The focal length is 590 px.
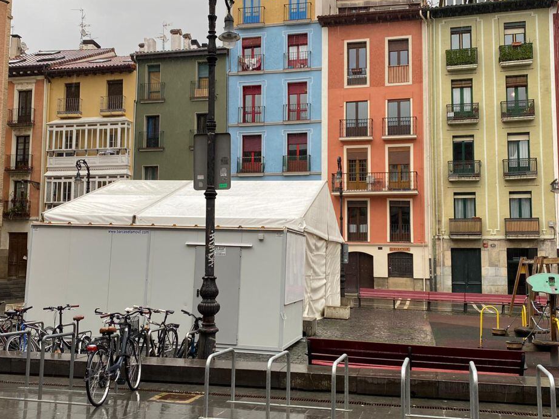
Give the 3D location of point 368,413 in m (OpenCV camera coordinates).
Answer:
(1.16, 2.66, 7.79)

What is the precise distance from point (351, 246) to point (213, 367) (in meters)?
28.1

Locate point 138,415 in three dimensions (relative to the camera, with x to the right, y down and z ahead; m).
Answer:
(-1.77, 2.59, 7.45)

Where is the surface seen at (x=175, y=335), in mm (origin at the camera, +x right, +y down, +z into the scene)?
(-1963, 2378, 11211)

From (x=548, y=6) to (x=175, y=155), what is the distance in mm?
24907

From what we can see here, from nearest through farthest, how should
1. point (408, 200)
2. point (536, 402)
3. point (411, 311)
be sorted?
point (536, 402), point (411, 311), point (408, 200)

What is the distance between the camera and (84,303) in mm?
13854

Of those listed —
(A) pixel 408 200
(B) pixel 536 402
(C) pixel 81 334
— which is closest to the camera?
(B) pixel 536 402

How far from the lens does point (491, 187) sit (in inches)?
1395

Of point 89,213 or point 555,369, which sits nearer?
point 555,369

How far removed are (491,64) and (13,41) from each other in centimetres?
3800

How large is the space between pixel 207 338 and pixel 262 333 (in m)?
2.86

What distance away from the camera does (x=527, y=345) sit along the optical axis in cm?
1351

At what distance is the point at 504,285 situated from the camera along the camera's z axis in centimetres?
3454

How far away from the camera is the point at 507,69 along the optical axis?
35795 mm

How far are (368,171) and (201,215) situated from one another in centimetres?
2443

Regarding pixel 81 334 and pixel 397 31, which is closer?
pixel 81 334

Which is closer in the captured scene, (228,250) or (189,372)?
(189,372)

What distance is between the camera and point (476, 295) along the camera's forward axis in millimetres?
25724

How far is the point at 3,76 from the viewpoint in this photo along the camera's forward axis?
3583 cm

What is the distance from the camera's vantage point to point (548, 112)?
35.1 meters

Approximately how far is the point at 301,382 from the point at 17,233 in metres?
37.8

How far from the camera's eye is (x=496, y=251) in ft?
114
